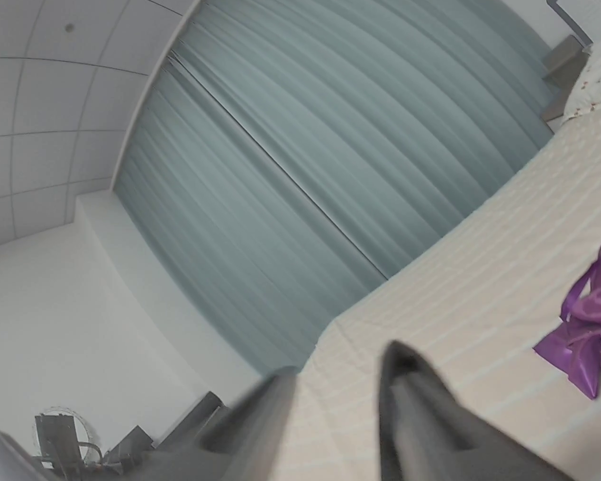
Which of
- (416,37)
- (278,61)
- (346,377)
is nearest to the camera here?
(346,377)

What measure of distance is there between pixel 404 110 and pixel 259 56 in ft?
3.378

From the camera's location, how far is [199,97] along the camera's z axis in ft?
5.598

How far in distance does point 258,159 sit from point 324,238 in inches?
27.43

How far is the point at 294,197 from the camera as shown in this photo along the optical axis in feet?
5.213

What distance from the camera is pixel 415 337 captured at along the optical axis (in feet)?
1.818

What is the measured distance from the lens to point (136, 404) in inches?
65.53

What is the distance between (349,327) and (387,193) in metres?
0.773

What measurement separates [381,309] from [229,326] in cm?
169.7

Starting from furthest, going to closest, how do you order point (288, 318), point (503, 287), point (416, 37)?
1. point (288, 318)
2. point (416, 37)
3. point (503, 287)

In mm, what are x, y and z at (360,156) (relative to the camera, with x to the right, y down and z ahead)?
(339, -487, 1345)

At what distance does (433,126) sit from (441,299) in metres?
1.002

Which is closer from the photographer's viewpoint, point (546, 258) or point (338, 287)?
point (546, 258)

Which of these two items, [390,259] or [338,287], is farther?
[338,287]

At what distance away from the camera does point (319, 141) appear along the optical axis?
1.422m

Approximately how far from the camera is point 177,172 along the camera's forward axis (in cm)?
198.6

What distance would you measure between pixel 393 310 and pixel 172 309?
2114mm

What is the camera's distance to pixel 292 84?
1393 mm

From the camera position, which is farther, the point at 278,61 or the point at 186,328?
the point at 186,328

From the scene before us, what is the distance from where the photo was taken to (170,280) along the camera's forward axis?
7.719 feet

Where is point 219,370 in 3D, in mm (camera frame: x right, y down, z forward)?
(-763, 1174, 2070)

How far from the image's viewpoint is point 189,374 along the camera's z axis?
1.971 meters

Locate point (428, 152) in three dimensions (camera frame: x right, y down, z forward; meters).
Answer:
(0.689, -0.482, 1.182)
